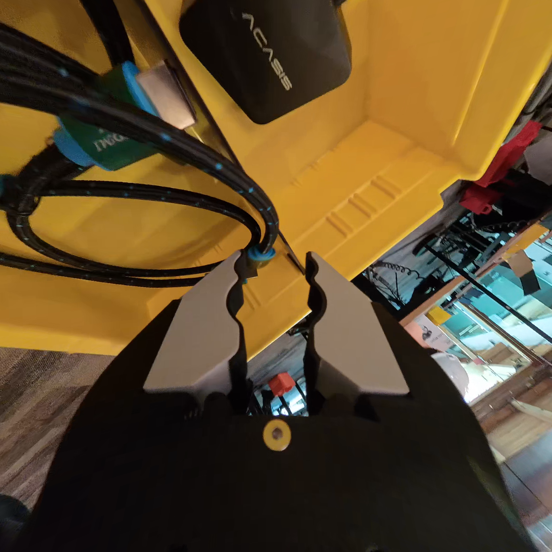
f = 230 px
Out of the spot at pixel [429, 59] and the yellow bin at [388, 134], which is closer in?
a) the yellow bin at [388, 134]
b) the spot at pixel [429, 59]
b
Out of the spot at pixel [62, 297] and the black box at [266, 56], which is closer in?
a) the spot at pixel [62, 297]
b) the black box at [266, 56]
b
Out of the spot at pixel [107, 89] and the spot at pixel [520, 241], which is closer in?
a) the spot at pixel [107, 89]
b) the spot at pixel [520, 241]
a
Out of the spot at pixel [521, 422] and the spot at pixel [425, 62], which is closer in?
a) the spot at pixel [521, 422]
b) the spot at pixel [425, 62]
b
